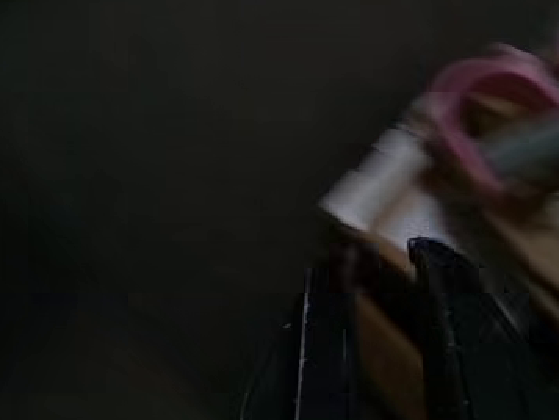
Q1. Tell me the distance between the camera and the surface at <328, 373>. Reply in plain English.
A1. The distance from the camera to the surface at <328, 373> is 7.8 cm.

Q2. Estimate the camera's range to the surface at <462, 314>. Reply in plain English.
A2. The distance between the lens and the surface at <462, 314> is 8.7 cm.

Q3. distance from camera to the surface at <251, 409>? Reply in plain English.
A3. Seen from the camera, the surface at <251, 409> lies at a depth of 8.5 cm.

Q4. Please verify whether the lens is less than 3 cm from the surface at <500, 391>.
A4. no

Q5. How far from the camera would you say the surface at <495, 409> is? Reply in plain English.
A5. In camera coordinates, the surface at <495, 409> has a depth of 7.1 cm.

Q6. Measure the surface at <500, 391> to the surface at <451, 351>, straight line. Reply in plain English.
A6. The actual distance between the surface at <500, 391> and the surface at <451, 351> is close to 0.8 cm.

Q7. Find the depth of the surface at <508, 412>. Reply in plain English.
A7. From the viewpoint of this photo, the surface at <508, 412> is 7.1 cm away.

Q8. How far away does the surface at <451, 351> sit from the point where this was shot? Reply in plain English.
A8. From the viewpoint of this photo, the surface at <451, 351> is 8.0 cm away.

